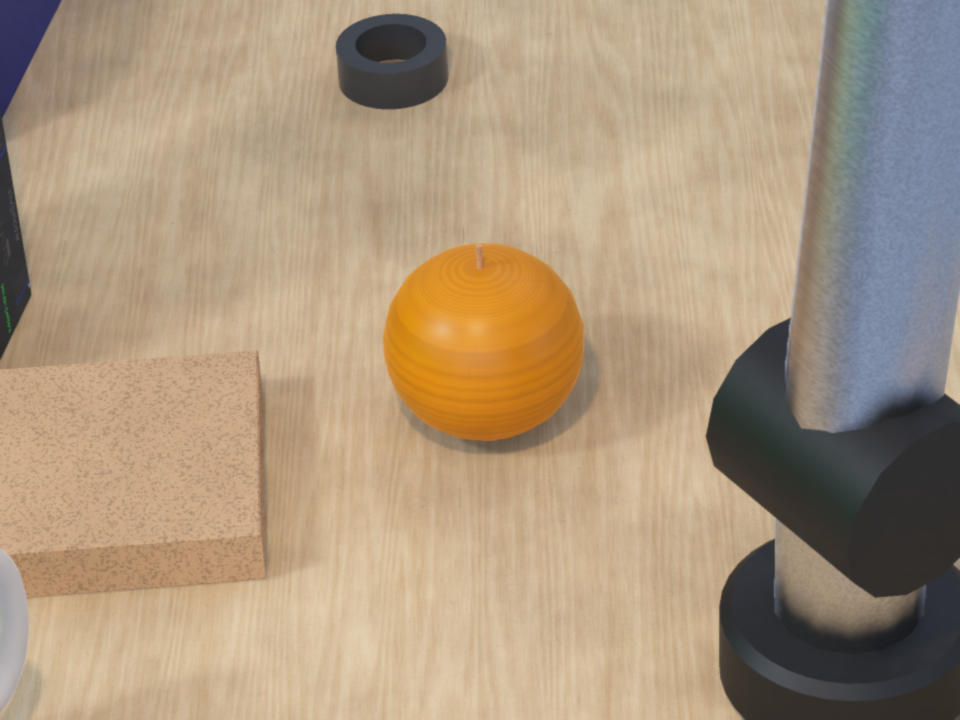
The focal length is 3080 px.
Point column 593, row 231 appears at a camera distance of 1289 mm.
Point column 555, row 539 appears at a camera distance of 1138 mm.
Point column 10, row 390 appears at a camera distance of 1185 mm.
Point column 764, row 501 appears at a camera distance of 1011 mm.
